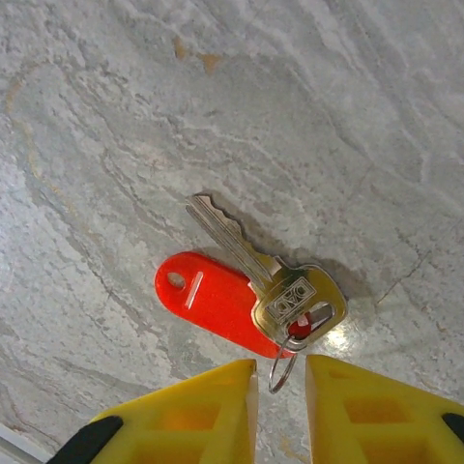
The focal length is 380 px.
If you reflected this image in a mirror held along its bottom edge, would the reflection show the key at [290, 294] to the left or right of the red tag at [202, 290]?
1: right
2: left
1
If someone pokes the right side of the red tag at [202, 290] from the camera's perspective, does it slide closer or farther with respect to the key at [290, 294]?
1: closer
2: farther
2
